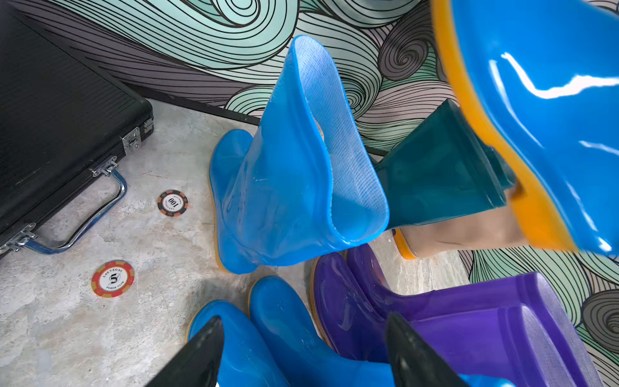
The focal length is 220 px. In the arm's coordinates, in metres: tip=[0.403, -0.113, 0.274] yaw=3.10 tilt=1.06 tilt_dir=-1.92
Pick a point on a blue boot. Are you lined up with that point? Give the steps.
Blue boot: at (323, 208)
Spot straight below the gripper: (213, 325)
Gap right in the picture ≈ 0.016 m
Gap up in the picture ≈ 0.057 m
Picture right, in the arm's axes = (cos(yaw), sin(yaw)) = (cos(3.10), sin(3.10)) = (-0.999, 0.042)
Picture up, in the arm's axes = (-sin(yaw), cos(yaw)) = (-0.042, -0.999)
Move = gap right × picture right + gap up × picture up = 0.016 × (-0.999, 0.042) + 0.057 × (-0.042, -0.999) = (-0.018, -0.056) m
New position = tip + move = (0.403, -0.113) + (-0.018, -0.056) = (0.385, -0.169) m
Distance to move = √((-0.018)² + (-0.056)²) = 0.059 m
Lined up (within 0.02 m)? 0.059 ≥ 0.02, so no
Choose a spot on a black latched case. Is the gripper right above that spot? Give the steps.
Black latched case: at (74, 118)
Spot straight below the gripper: (213, 325)
Gap right in the picture ≈ -0.206 m
Gap up in the picture ≈ 0.201 m
Picture right, in the arm's axes = (cos(yaw), sin(yaw)) = (cos(3.10), sin(3.10)) = (-0.999, 0.042)
Picture up, in the arm's axes = (-sin(yaw), cos(yaw)) = (-0.042, -0.999)
Move = gap right × picture right + gap up × picture up = -0.206 × (-0.999, 0.042) + 0.201 × (-0.042, -0.999) = (0.197, -0.209) m
New position = tip + move = (0.403, -0.113) + (0.197, -0.209) = (0.600, -0.322) m
Distance to move = √(0.197² + (-0.209)²) = 0.287 m
Lined up (within 0.02 m)? 0.287 ≥ 0.02, so no
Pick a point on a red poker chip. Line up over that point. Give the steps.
Red poker chip: at (114, 276)
Spot straight below the gripper: (213, 325)
Gap right in the picture ≈ -0.125 m
Gap up in the picture ≈ 0.049 m
Picture right, in the arm's axes = (cos(yaw), sin(yaw)) = (cos(3.10), sin(3.10)) = (-0.999, 0.042)
Picture up, in the arm's axes = (-sin(yaw), cos(yaw)) = (-0.042, -0.999)
Move = gap right × picture right + gap up × picture up = -0.125 × (-0.999, 0.042) + 0.049 × (-0.042, -0.999) = (0.123, -0.054) m
New position = tip + move = (0.403, -0.113) + (0.123, -0.054) = (0.526, -0.167) m
Distance to move = √(0.123² + (-0.054)²) = 0.134 m
Lined up already (within 0.02 m)? 0.134 ≥ 0.02, so no
